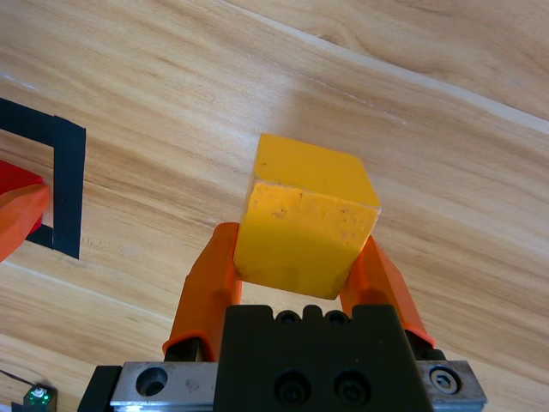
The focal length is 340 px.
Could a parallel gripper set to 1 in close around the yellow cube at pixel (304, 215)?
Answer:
no
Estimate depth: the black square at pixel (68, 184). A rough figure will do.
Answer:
8 in
